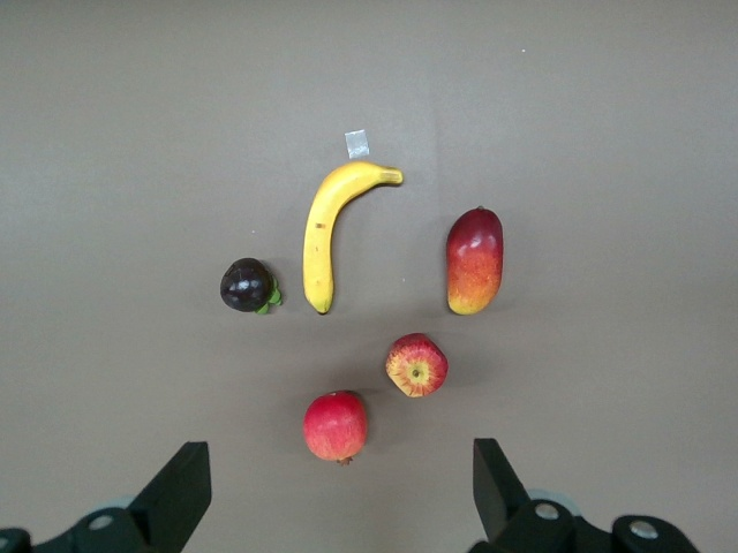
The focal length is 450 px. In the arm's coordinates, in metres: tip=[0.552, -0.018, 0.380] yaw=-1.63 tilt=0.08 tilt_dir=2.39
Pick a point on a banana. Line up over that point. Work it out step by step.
Banana: at (354, 177)
Going straight down, the gripper lands at: (380, 285)
Error right in the image ≈ -0.026 m
Error up in the image ≈ 0.127 m
Image right, in the arm's axes = (cos(yaw), sin(yaw)) = (cos(-1.63), sin(-1.63)) = (-0.059, -0.998)
Image up, in the arm's axes = (-sin(yaw), cos(yaw)) = (0.998, -0.059)
Move = error right · image right + error up · image up = -0.026 · (-0.059, -0.998) + 0.127 · (0.998, -0.059) = (0.128, 0.018) m
New position = tip + move = (0.552, -0.018) + (0.128, 0.018) = (0.680, 0.000) m
Distance to move = √(0.128² + 0.018²) = 0.129 m
Lined up to begin with (within 0.02 m)? 0.129 ≥ 0.02, so no
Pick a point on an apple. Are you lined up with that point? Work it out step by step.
Apple: at (416, 363)
Going straight down, the gripper lands at: (380, 285)
Error right in the image ≈ 0.042 m
Error up in the image ≈ -0.081 m
Image right, in the arm's axes = (cos(yaw), sin(yaw)) = (cos(-1.63), sin(-1.63)) = (-0.059, -0.998)
Image up, in the arm's axes = (-sin(yaw), cos(yaw)) = (0.998, -0.059)
Move = error right · image right + error up · image up = 0.042 · (-0.059, -0.998) + (-0.081) · (0.998, -0.059) = (-0.083, -0.037) m
New position = tip + move = (0.552, -0.018) + (-0.083, -0.037) = (0.469, -0.055) m
Distance to move = √((-0.083)² + (-0.037)²) = 0.091 m
Lined up (within 0.02 m)? 0.091 ≥ 0.02, so no
